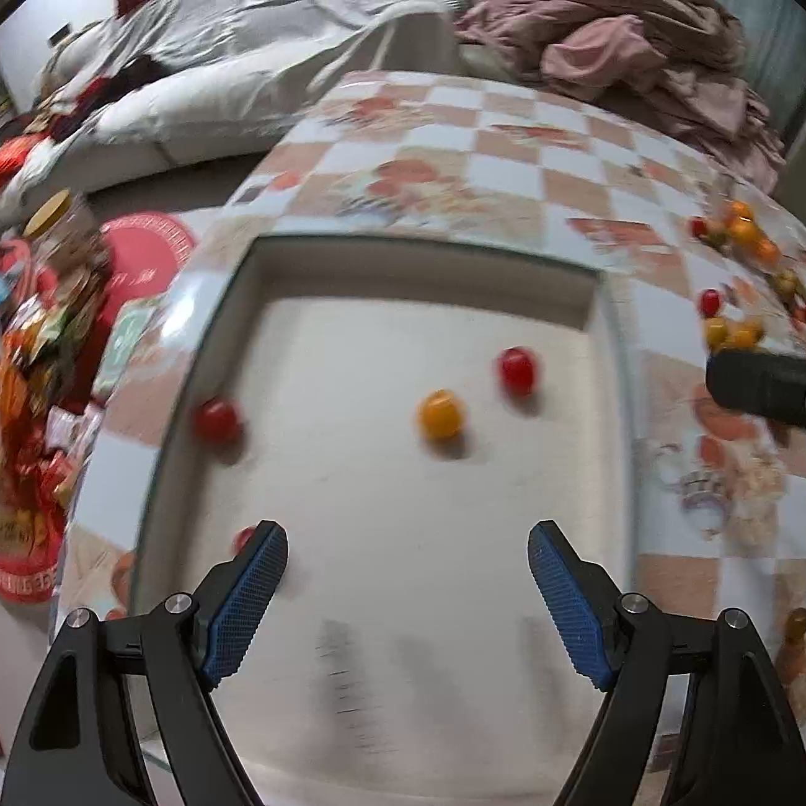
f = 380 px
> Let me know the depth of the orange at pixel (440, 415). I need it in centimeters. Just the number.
17.0
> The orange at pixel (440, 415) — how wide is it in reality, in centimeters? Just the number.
2.0
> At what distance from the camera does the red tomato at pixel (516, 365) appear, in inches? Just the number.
7.0
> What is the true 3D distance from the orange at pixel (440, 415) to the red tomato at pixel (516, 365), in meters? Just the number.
0.046
